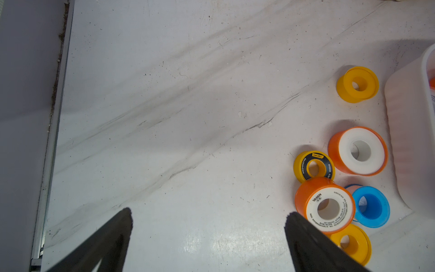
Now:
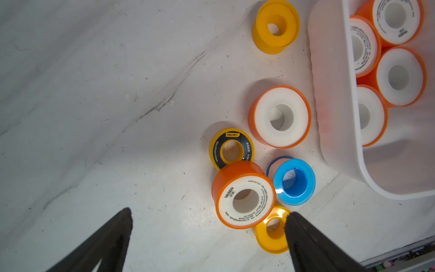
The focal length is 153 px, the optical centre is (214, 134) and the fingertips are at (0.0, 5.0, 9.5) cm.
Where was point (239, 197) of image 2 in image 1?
[319, 206]
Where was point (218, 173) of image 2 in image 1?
[303, 182]
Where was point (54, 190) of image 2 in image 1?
[179, 167]
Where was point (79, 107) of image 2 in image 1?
[207, 115]
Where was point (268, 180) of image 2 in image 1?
[350, 196]
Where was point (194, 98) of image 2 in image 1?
[287, 123]
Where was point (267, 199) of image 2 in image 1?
[347, 212]
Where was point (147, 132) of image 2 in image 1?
[249, 141]
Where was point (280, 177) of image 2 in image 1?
[356, 199]
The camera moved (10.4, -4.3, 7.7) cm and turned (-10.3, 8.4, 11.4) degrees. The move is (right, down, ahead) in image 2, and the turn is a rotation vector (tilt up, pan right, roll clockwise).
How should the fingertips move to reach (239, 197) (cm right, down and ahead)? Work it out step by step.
Same point in image 1: (319, 206)
Lens distortion: small
Corrected for the turn = (319, 206) rotated by (10.3, -8.4, -11.4) degrees = (292, 154)
Shift in x = 292 - 239 = 53 px
Pixels from centre = 292 - 214 = 78 px
Depth = (focal length * move right - pixels from centre * move ahead) / shift = (153 * 10.4 - 78 * 7.7) / 53 = (1591.2 - 600.6) / 53 = 990.6 / 53 = 18.7 cm
Right of the camera: about 3.1 cm
Down from the camera: about 7.3 cm
From the fingertips = (right, down, depth) - fingertips = (3.1, 7.3, 18.7) - (0.0, 5.0, 9.5) = (3.1, 2.3, 9.2) cm
Would the fingertips close on that exact spot? no
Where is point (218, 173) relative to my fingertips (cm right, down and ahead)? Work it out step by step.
Same point in image 1: (303, 182)
Lens distortion: small
Corrected for the turn = (303, 182) rotated by (10.3, -8.4, -11.4) degrees = (277, 137)
Shift in x = 277 - 218 = 59 px
Pixels from centre = 277 - 214 = 63 px
Depth = (focal length * move right - pixels from centre * move ahead) / shift = (153 * 10.4 - 63 * 7.7) / 59 = (1591.2 - 485.1) / 59 = 1106.1 / 59 = 18.7 cm
Right of the camera: about 0.5 cm
Down from the camera: about 4.4 cm
From the fingertips = (right, down, depth) - fingertips = (0.5, 4.4, 18.7) - (0.0, 5.0, 9.5) = (0.5, -0.6, 9.2) cm
Would the fingertips close on that exact spot? no
